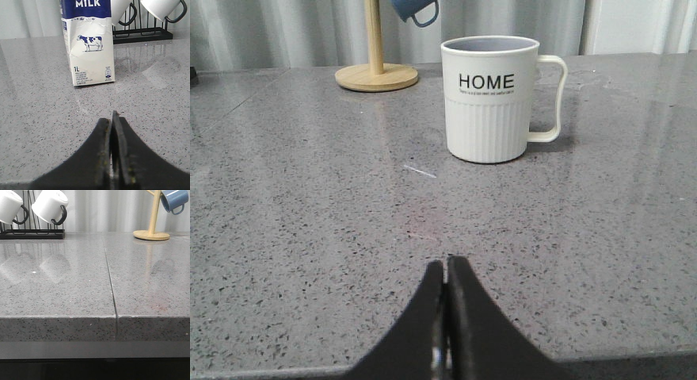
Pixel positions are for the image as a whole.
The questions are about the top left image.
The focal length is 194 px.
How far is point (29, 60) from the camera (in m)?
0.500
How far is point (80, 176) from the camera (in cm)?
6.1
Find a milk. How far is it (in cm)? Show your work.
Position in the image: (89, 43)
Edge pixels: (65, 43), (112, 40)
Size in pixels = √((112 − 65)² + (43 − 40)²) = 47 px
True size ≈ 7.5 cm
Depth = focal length × true size ÷ size in pixels = 194 × 7.5 ÷ 47 = 31.0 cm
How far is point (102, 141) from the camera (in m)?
0.087
